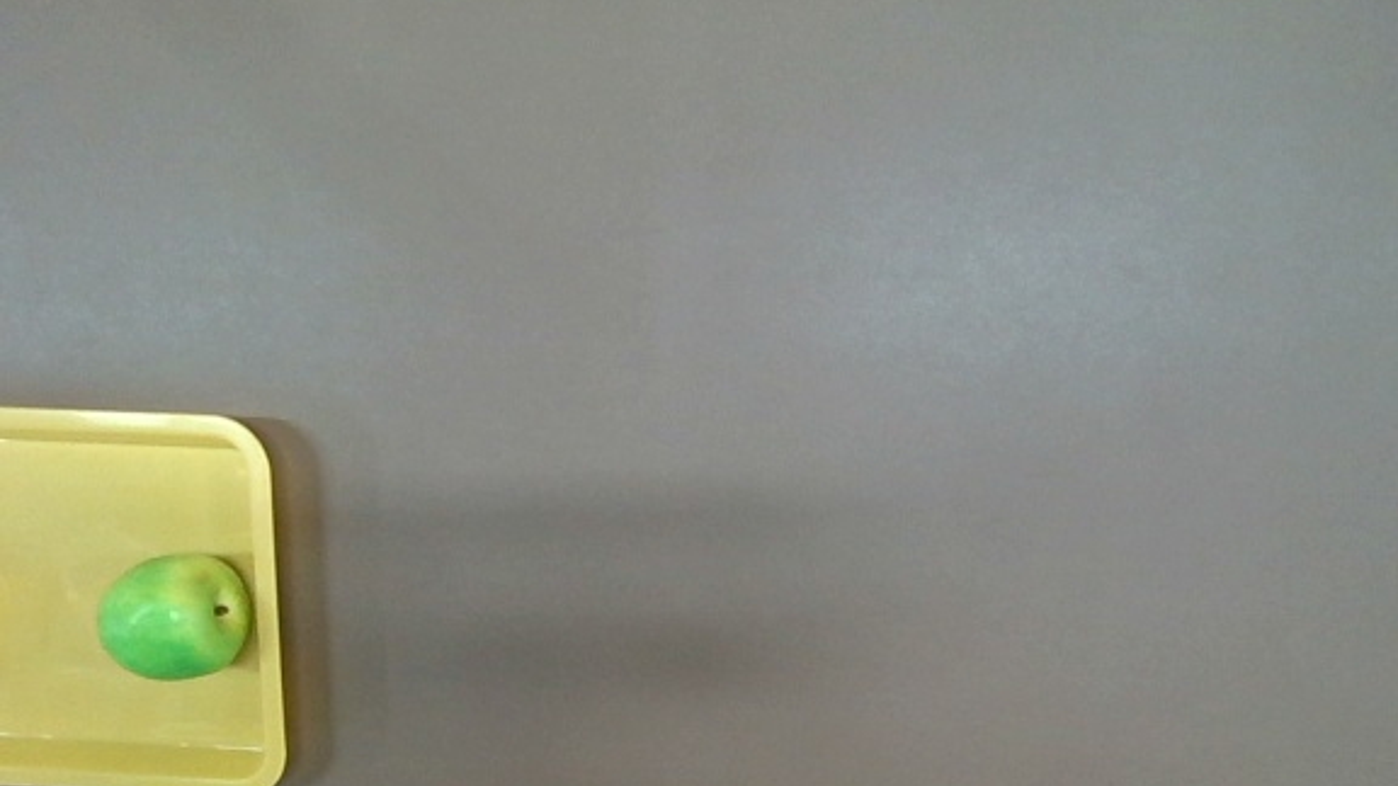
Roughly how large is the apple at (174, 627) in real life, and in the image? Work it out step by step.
Actual size ≈ 7.9 cm
Edge pixels: (174, 554), (174, 678)
Size in pixels = 678 − 554 = 124 px
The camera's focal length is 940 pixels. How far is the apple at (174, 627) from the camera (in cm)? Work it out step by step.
Distance from the camera = focal length × actual size / size in pixels = 940 × 7.9 / 124 = 59.9 cm
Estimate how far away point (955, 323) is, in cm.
58.8
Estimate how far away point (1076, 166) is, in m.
0.567
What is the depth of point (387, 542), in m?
0.638
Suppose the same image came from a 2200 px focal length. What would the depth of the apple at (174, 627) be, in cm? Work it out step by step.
Distance from the camera = focal length × actual size / size in pixels = 2200 × 7.9 / 124 = 140.2 cm
